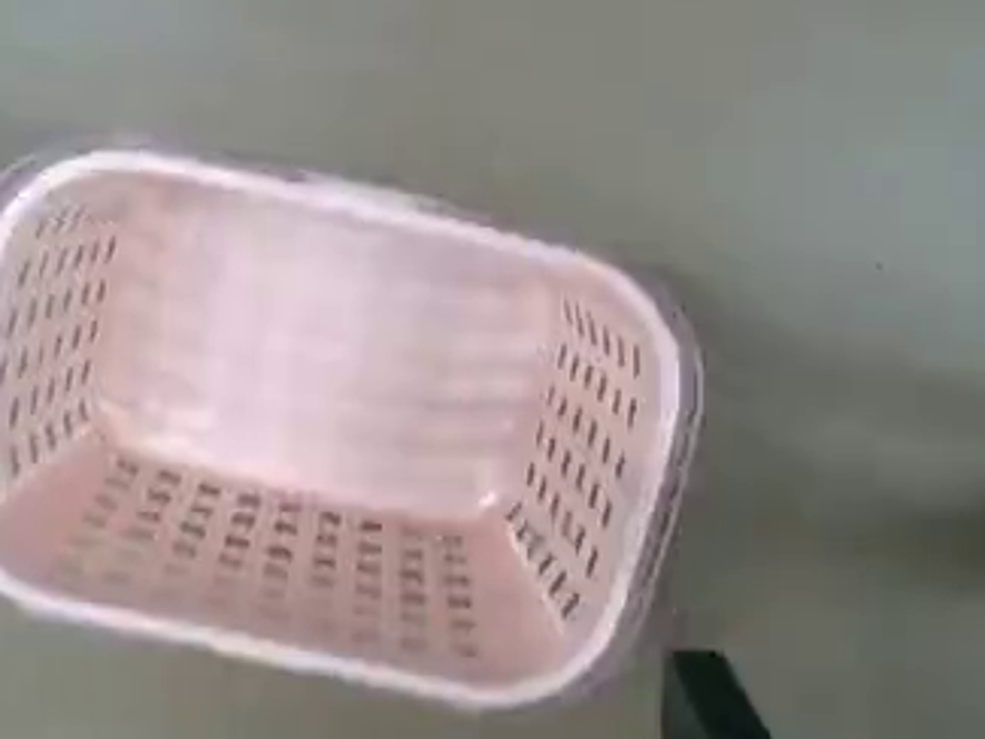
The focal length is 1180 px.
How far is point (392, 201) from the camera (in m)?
0.466
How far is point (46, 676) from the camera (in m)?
0.663
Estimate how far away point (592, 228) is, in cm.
63.4
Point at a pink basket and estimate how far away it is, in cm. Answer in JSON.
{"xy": [353, 434], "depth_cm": 64.2}
